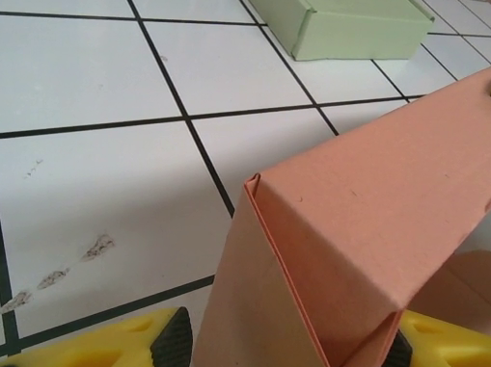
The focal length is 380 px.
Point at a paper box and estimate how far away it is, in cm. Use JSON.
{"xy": [340, 232], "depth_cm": 7.1}
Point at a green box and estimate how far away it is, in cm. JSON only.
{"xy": [326, 7], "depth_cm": 29.1}
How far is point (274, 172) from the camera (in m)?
0.08
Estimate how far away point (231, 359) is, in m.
0.11
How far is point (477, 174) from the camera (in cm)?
9.8
